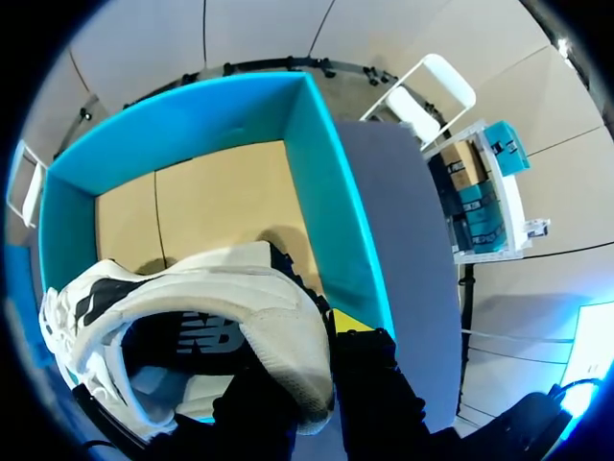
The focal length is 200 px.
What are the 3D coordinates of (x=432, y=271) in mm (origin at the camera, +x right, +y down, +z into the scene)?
(226, 71, 359)

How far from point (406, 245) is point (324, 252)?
18.1 cm

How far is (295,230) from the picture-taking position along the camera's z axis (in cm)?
28.0

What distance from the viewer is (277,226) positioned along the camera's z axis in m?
0.27

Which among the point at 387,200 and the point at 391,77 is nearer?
the point at 387,200

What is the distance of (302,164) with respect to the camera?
239 mm

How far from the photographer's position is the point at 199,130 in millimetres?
192

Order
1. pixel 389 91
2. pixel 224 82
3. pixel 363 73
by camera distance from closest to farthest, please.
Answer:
pixel 224 82 < pixel 389 91 < pixel 363 73

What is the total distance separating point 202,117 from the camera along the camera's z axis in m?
0.17

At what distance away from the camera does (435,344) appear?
344 millimetres

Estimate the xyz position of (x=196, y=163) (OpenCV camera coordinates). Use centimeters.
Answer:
(-18.2, -10.6, 24.3)

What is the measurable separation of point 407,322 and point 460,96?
136.6cm

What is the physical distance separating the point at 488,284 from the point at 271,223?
71.87 inches

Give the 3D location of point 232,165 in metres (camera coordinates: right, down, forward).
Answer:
(-0.126, -0.102, 0.261)

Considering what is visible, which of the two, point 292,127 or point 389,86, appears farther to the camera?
point 389,86

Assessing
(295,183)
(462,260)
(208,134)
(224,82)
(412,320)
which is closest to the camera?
(224,82)

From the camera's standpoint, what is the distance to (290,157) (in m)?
0.28

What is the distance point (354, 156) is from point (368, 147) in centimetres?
4.4

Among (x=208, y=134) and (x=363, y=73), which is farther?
(x=363, y=73)

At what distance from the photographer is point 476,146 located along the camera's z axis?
917 millimetres

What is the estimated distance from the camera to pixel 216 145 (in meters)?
0.24

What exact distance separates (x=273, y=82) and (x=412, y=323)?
0.43m

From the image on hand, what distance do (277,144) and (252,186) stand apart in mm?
81
